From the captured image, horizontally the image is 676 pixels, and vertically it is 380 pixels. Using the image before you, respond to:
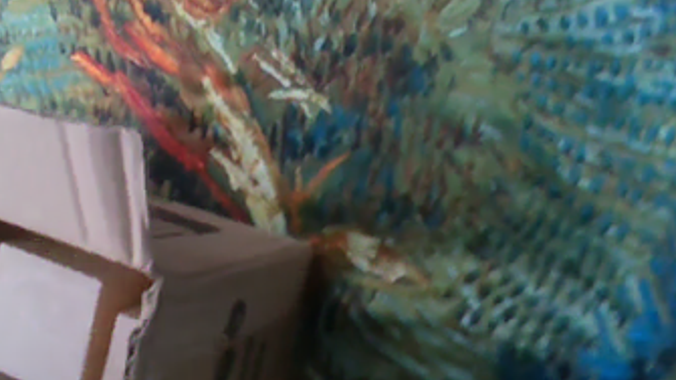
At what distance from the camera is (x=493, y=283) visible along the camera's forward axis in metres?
0.40

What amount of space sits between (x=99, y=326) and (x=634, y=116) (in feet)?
0.80

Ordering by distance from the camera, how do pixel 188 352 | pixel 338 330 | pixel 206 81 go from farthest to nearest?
1. pixel 206 81
2. pixel 338 330
3. pixel 188 352

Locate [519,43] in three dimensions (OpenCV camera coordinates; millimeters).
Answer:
(76, -62, 394)

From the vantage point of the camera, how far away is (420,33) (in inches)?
16.26

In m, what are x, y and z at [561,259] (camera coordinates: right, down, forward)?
(0.092, 0.029, 0.391)

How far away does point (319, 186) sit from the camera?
429 millimetres

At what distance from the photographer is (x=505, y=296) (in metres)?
0.40

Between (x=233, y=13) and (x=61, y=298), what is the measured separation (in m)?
0.16

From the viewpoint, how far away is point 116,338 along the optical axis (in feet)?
1.27

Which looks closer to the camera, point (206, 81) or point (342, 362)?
point (342, 362)

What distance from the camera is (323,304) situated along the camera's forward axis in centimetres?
42.5

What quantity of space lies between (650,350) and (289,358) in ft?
0.50

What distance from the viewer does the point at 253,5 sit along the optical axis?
442 mm

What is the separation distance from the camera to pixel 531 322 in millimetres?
393

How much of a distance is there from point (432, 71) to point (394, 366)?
0.13 metres

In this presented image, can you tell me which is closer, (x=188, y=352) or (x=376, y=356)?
(x=188, y=352)

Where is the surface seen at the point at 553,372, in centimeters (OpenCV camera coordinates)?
(8.8, 7.5, 38.9)

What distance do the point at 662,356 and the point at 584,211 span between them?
0.06m

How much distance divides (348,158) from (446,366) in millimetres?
102

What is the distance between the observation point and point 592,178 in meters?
0.39

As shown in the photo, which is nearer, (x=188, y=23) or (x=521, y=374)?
(x=521, y=374)

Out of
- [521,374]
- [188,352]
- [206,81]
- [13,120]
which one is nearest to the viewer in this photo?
[13,120]
